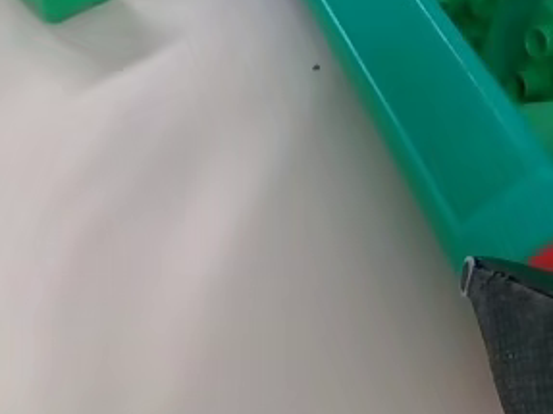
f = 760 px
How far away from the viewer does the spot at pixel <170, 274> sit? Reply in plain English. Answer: Along the camera's viewing axis, the spot at pixel <170, 274> is 19.3 cm out.
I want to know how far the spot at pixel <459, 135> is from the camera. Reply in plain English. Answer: From where the picture was taken, the spot at pixel <459, 135> is about 17.6 cm away.
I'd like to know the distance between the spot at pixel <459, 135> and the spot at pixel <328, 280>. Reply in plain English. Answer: Measured point to point, the spot at pixel <459, 135> and the spot at pixel <328, 280> are 4.7 cm apart.
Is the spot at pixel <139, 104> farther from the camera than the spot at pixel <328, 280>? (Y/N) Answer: Y
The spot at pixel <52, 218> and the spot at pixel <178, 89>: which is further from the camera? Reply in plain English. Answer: As for the spot at pixel <52, 218> and the spot at pixel <178, 89>, the farther away is the spot at pixel <178, 89>.
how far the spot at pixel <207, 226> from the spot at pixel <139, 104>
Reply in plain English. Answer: The spot at pixel <139, 104> lies at a distance from the spot at pixel <207, 226> of about 5.3 cm.
